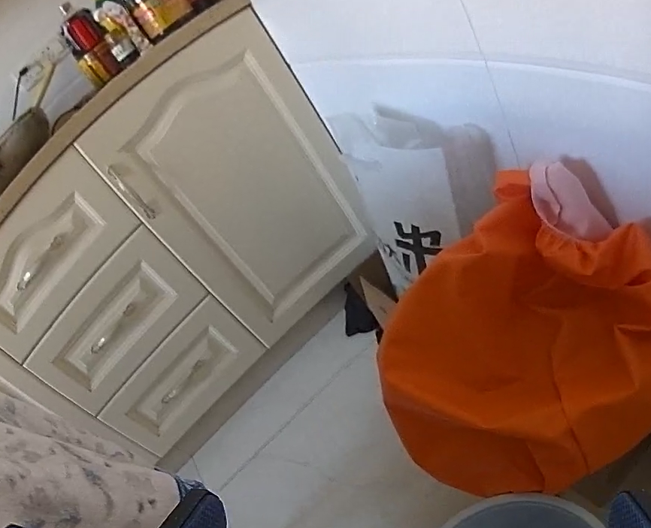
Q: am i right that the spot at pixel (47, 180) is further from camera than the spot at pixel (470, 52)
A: yep
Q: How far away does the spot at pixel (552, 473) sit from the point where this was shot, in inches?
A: The spot at pixel (552, 473) appears at a camera distance of 15.3 inches.
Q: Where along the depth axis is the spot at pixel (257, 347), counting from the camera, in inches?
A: Seen from the camera, the spot at pixel (257, 347) lies at a depth of 43.8 inches.
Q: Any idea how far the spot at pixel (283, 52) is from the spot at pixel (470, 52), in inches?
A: From the spot at pixel (283, 52) to the spot at pixel (470, 52) it is 19.9 inches.
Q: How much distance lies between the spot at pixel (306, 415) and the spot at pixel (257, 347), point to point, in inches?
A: The spot at pixel (306, 415) and the spot at pixel (257, 347) are 8.2 inches apart.
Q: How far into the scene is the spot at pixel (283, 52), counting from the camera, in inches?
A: Measured from the camera, the spot at pixel (283, 52) is 34.1 inches away.
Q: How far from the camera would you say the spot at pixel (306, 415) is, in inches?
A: In camera coordinates, the spot at pixel (306, 415) has a depth of 40.4 inches.
